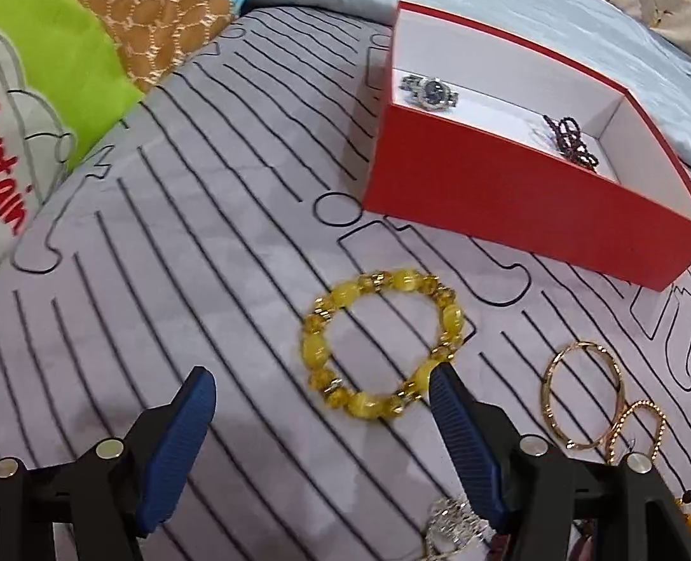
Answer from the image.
Would the surface at x=449, y=497 be more than 0.06 m from the camera in this shot? (yes/no)
yes

Guess how far the surface at x=564, y=388 is from the lens. No need to be exact.
roughly 0.17 m

Tell me the distance from the viewpoint to the surface at x=346, y=446. No need to be exact.
roughly 0.14 m

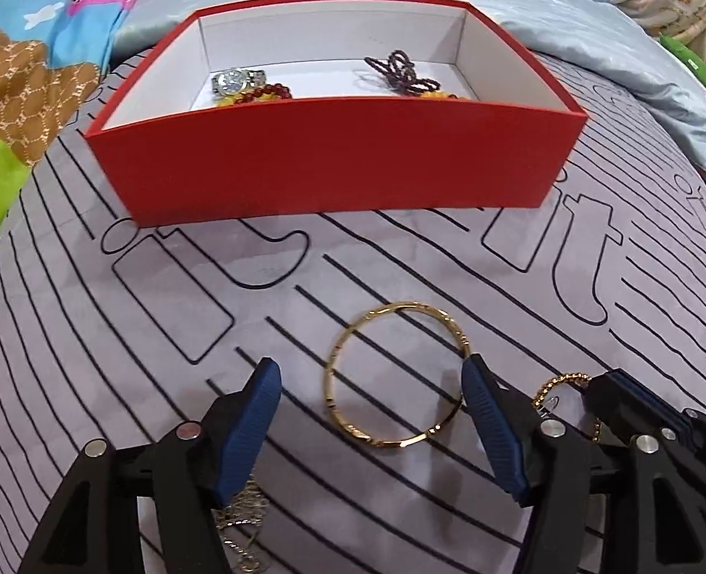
Would the surface at x=176, y=98 be more than 0.4 m from the camera in this shot? (yes/no)
no

Guess how far the surface at x=414, y=8 is from the lens. No need to be exact.
roughly 0.21 m

Tell me the distance from the viewpoint to the surface at x=366, y=297. No need to be exact.
roughly 0.15 m

